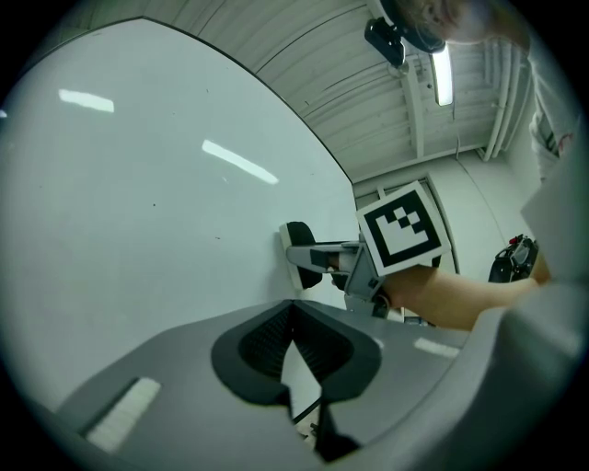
between the surface at (351, 135) and the eraser at (299, 235) which is further from camera
surface at (351, 135)
Depth reading at the surface at (380, 305)? Use m. Number only.
0.129
Depth of the surface at (177, 209) from the viewer? Use m. Number only.
0.122
Determine the additional camera distance of the surface at (378, 137) over the surface at (234, 155). Use m. Number only.
1.186
From where this photo was taken, how far away is the surface at (209, 160)? Use m. Number only.
0.158
So how far is the eraser at (299, 235) from the surface at (378, 137)? Use m. Number only.
1.975
What's the camera depth reading for the surface at (395, 259)? Use m. Number only.
0.096
